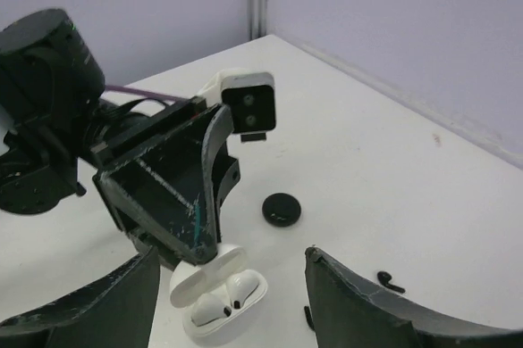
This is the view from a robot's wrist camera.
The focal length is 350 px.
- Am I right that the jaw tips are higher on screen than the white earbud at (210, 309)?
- Yes
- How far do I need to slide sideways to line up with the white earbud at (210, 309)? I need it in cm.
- Left by 1.1 cm
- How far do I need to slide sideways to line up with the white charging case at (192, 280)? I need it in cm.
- Left by 2.0 cm
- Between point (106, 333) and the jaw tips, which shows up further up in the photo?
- The jaw tips
